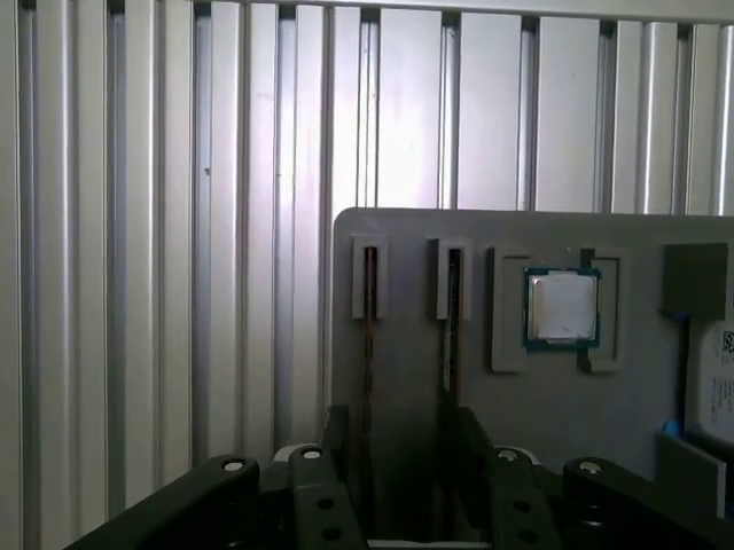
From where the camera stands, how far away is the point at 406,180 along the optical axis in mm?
219

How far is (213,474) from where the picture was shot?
0.323 feet

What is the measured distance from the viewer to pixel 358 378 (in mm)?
212

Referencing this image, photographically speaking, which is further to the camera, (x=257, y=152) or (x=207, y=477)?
(x=257, y=152)

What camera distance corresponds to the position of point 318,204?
0.715 ft

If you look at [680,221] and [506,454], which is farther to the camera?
[680,221]

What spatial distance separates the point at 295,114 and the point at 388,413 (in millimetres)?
149

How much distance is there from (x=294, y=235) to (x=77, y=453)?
149 mm

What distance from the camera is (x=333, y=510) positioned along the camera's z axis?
0.087m

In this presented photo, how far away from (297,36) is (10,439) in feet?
0.780

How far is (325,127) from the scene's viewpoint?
0.217 m

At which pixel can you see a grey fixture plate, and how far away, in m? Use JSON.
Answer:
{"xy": [539, 425], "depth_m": 0.219}

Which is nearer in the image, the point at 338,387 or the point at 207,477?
the point at 207,477

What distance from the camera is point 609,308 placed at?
20.9cm

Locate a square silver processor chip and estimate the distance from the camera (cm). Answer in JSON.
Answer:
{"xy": [562, 307], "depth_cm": 20.6}

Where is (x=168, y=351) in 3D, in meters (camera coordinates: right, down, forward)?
(-0.096, 0.034, 0.218)

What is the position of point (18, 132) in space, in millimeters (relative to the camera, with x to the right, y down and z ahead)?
(-164, -70, 211)

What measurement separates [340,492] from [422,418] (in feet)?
0.414

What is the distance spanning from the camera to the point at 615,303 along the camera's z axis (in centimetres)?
21.0
